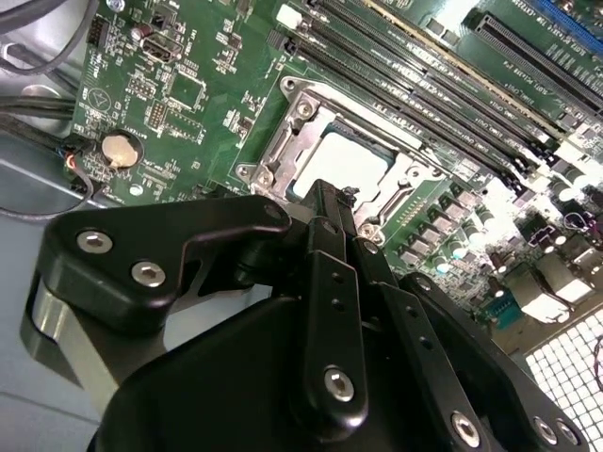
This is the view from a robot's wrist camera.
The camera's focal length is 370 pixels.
<question>Depth of the spot at (x=323, y=388) from the viewer?
A. 13.0 cm
B. 2.9 cm
C. 1.3 cm
D. 6.1 cm</question>
<answer>D. 6.1 cm</answer>
<question>please estimate depth for the spot at (x=519, y=280)
A. 5.3 cm
B. 14.4 cm
C. 23.8 cm
D. 8.8 cm</question>
<answer>C. 23.8 cm</answer>
<question>From where the camera sits, does the spot at (x=309, y=122) lie nearer than the spot at (x=195, y=252)?
A. No
B. Yes</question>
<answer>A. No</answer>
<question>depth from camera for the spot at (x=83, y=150)
A. 93.9 cm
B. 20.4 cm
C. 56.5 cm
D. 34.0 cm</question>
<answer>B. 20.4 cm</answer>
<question>What's the length of the vector from the spot at (x=519, y=280) to the spot at (x=309, y=122)?
A. 25.8 cm
B. 16.9 cm</question>
<answer>B. 16.9 cm</answer>
<question>From where this photo was taken, how far away is the spot at (x=444, y=45)?
A. 30.0 cm
B. 17.1 cm
C. 9.7 cm</question>
<answer>B. 17.1 cm</answer>
